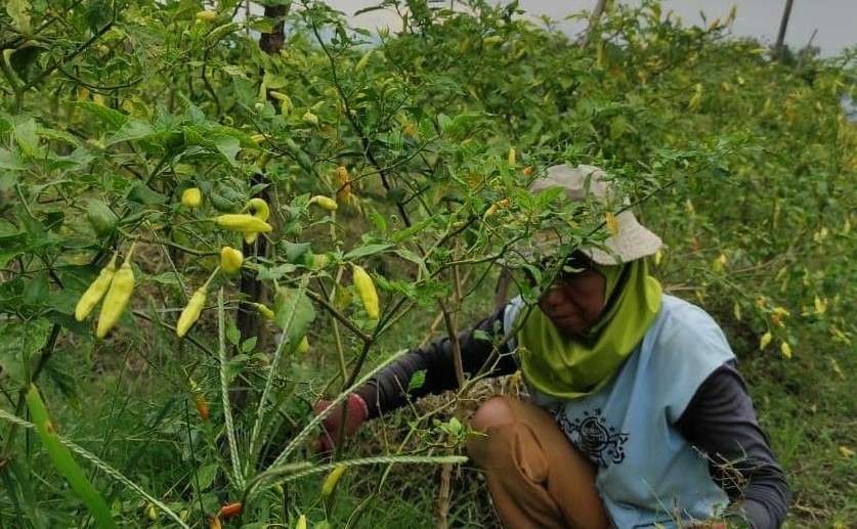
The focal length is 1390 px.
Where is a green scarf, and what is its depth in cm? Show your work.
Position in the image: (601, 342)
Opposite edges: (531, 385), (657, 281)
Apparent span = √((657 − 531)² + (385 − 281)²) = 163 px
True span ≈ 33.3 cm
Depth = focal length × true span / apparent span = 1390 × 33.3 / 163 = 284.0 cm
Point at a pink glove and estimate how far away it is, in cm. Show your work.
Position in the image: (336, 421)
Opposite edges: (316, 448), (362, 399)
Apparent span = √((362 − 316)² + (448 − 399)²) = 67 px
True span ≈ 13.8 cm
Depth = focal length × true span / apparent span = 1390 × 13.8 / 67 = 286.3 cm
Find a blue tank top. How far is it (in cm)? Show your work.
Position in the image: (647, 422)
Opposite edges: (643, 526), (663, 295)
Apparent span = √((663 − 643)² + (526 − 295)²) = 232 px
True span ≈ 47.1 cm
Depth = focal length × true span / apparent span = 1390 × 47.1 / 232 = 282.2 cm
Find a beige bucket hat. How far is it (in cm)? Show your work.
Position in the image: (602, 192)
Opposite edges: (545, 176), (645, 256)
Apparent span = √((645 − 545)² + (256 − 176)²) = 128 px
True span ≈ 25.0 cm
Depth = focal length × true span / apparent span = 1390 × 25.0 / 128 = 271.5 cm
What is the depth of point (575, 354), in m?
2.877
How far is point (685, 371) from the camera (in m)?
2.720
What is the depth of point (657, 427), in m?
2.804
